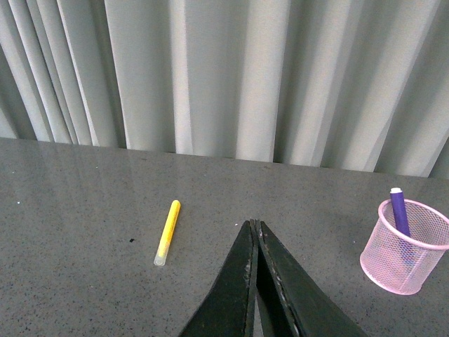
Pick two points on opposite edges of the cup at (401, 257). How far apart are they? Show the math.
Real span ≈ 12.6 cm
Edges: (389, 291), (422, 204)
Apparent span = √((422 - 389)² + (291 - 204)²) = 93 px
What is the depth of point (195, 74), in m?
0.550
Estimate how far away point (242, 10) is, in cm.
50.7
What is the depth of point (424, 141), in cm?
59.6
